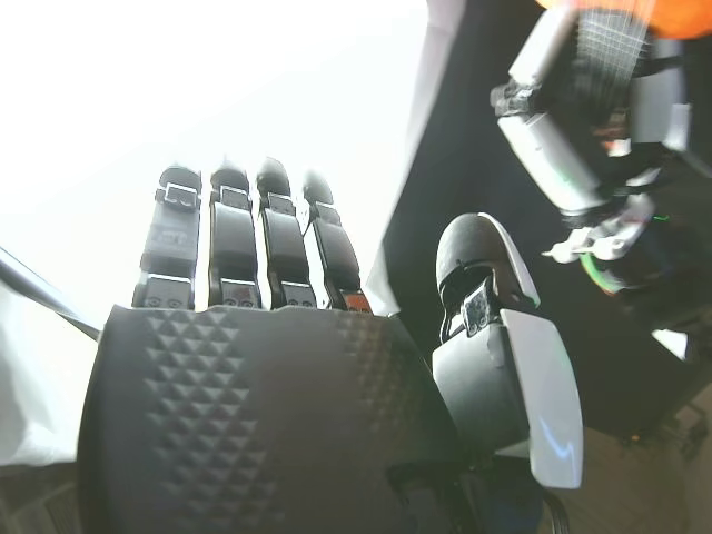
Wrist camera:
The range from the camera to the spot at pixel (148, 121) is 15.4 inches.
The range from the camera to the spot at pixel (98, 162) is 14.9 inches.
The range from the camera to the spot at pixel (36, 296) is 13.8 inches.
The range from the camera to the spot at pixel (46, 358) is 17.5 inches.
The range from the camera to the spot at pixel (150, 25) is 13.8 inches.
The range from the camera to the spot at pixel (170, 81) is 15.1 inches.
